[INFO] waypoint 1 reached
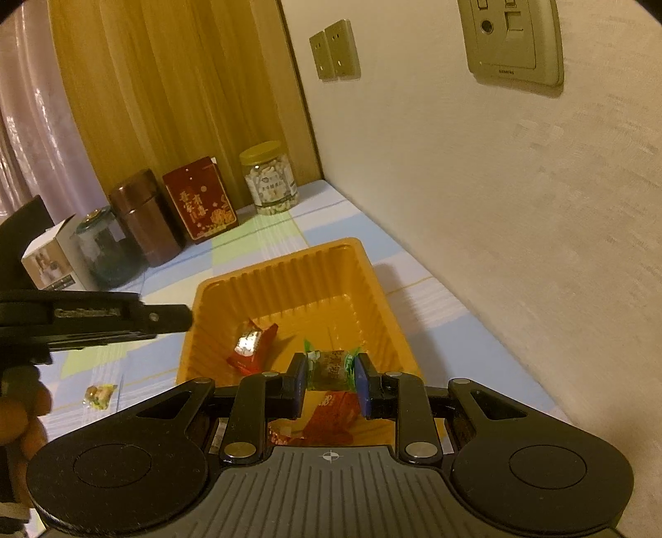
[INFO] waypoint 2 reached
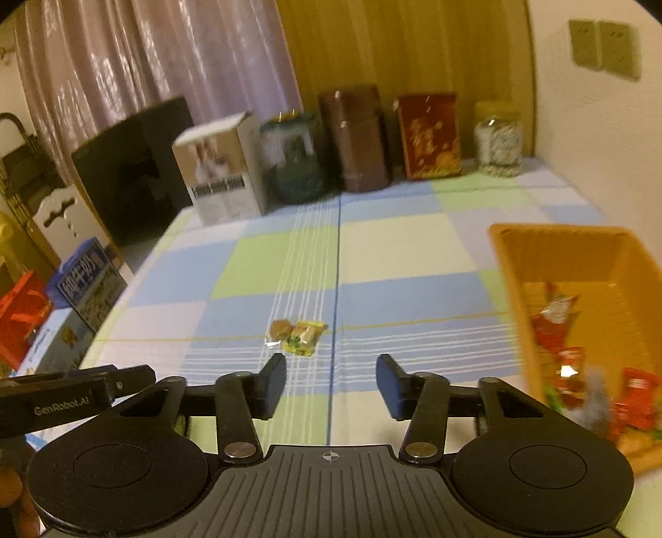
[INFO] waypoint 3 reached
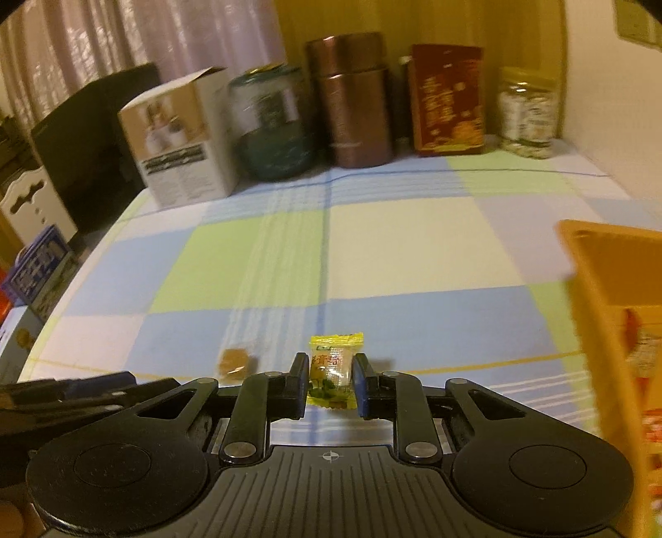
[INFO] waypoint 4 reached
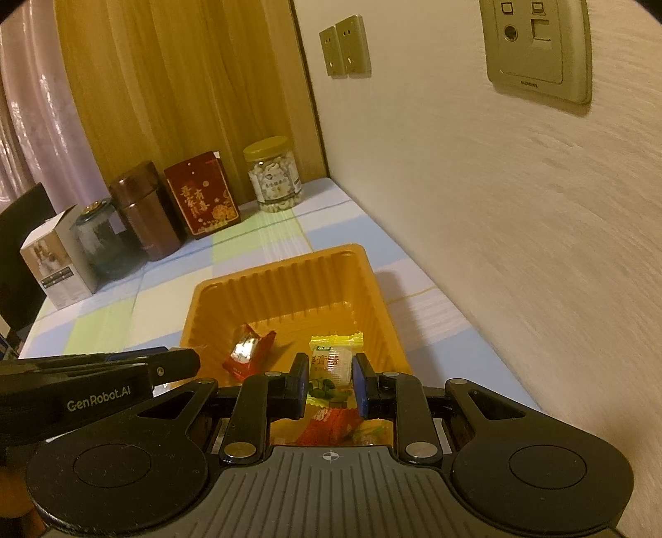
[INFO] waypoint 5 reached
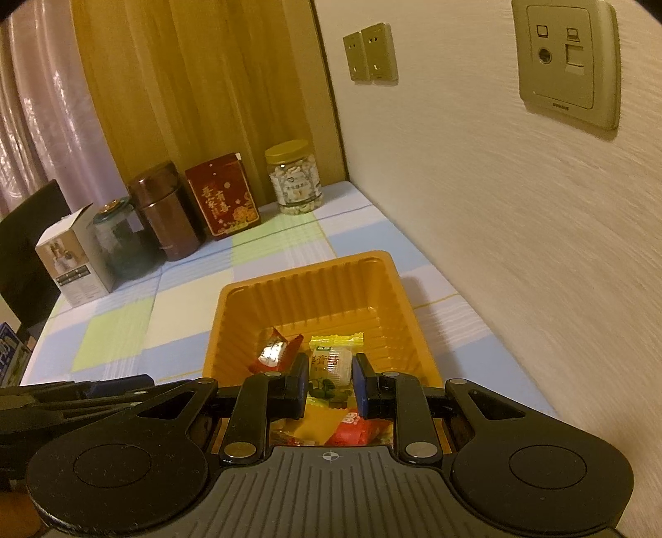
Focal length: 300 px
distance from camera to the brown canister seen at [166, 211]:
21.2 inches.
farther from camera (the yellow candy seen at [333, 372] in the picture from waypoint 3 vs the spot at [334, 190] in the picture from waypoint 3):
The spot at [334, 190] in the picture from waypoint 3.
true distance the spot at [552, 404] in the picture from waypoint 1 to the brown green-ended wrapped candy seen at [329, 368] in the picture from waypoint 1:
9.1 inches.
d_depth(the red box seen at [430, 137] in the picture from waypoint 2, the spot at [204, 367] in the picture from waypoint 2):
6.2 inches.
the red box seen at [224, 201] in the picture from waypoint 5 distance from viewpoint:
22.4 inches.
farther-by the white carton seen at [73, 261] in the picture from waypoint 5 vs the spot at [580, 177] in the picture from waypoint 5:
13.5 inches.
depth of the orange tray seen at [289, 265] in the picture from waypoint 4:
14.1 inches.
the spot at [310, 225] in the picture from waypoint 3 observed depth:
13.0 inches.
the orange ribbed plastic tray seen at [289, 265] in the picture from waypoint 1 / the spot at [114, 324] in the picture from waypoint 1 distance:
10.3 inches.
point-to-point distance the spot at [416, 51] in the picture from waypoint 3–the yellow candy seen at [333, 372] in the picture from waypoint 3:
15.0 inches.
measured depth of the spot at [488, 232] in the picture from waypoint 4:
9.6 inches.
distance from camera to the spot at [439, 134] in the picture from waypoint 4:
10.1 inches.
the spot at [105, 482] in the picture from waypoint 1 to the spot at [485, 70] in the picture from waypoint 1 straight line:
10.8 inches.
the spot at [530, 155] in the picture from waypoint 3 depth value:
14.6 inches.
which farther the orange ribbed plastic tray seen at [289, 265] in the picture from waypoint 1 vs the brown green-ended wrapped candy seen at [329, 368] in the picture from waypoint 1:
The orange ribbed plastic tray.
